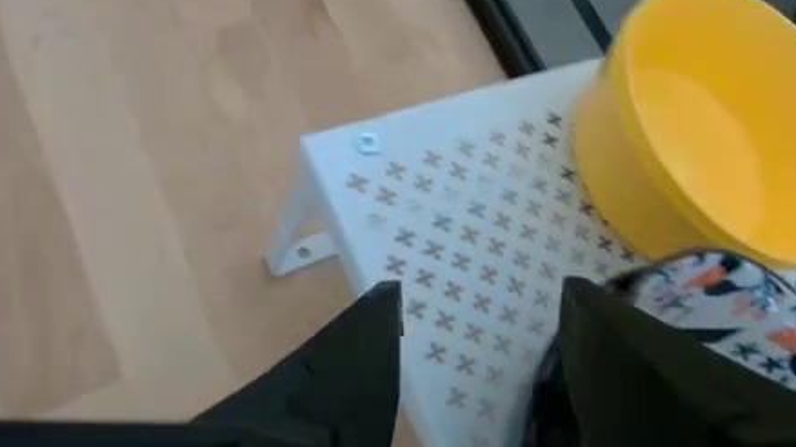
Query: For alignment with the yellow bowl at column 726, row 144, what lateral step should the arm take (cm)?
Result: 12.9 cm right
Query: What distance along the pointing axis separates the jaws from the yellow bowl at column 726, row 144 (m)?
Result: 0.164 m
